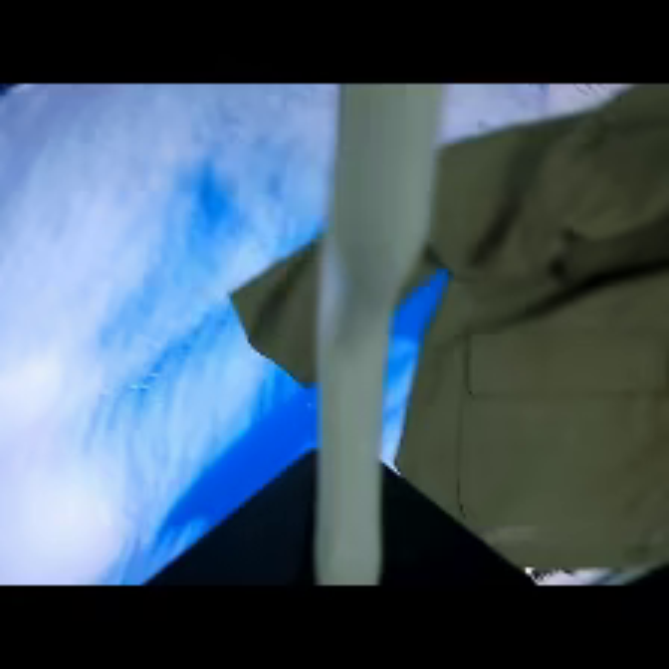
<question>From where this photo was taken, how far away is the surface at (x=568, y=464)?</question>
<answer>The camera is 543 mm from the surface at (x=568, y=464).</answer>
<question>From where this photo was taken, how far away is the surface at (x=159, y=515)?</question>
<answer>The camera is 536 mm from the surface at (x=159, y=515).</answer>
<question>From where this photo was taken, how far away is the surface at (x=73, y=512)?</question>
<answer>The camera is 535 mm from the surface at (x=73, y=512).</answer>
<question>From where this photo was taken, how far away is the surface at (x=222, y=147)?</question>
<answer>The camera is 608 mm from the surface at (x=222, y=147).</answer>
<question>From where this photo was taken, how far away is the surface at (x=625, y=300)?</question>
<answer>The camera is 551 mm from the surface at (x=625, y=300).</answer>
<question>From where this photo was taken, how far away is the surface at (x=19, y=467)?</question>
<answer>The camera is 540 mm from the surface at (x=19, y=467).</answer>
